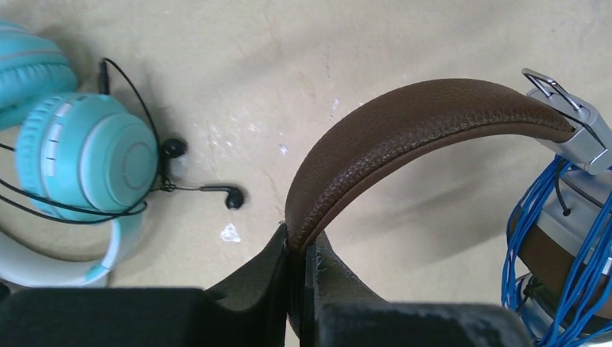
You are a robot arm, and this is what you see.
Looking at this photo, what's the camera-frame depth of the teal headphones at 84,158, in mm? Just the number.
208

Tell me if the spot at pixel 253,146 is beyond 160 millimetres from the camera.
Yes

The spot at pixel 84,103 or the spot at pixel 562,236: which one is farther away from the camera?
spot at pixel 84,103

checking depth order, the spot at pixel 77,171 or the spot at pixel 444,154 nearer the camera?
spot at pixel 77,171

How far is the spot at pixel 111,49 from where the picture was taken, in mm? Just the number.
265

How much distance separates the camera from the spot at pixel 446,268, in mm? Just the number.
289

